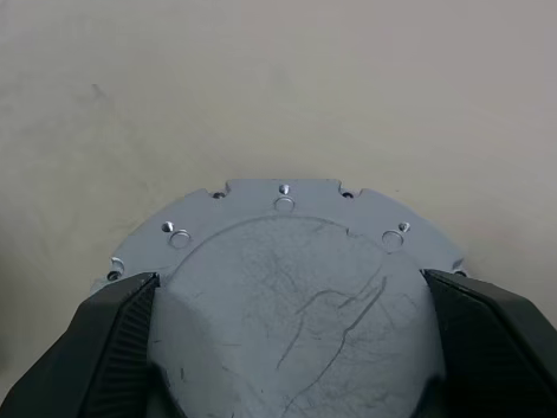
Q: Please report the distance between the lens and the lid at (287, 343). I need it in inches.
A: Roughly 3.4 inches
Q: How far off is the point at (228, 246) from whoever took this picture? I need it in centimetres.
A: Roughly 9.7 centimetres
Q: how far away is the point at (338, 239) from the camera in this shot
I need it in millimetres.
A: Roughly 99 millimetres
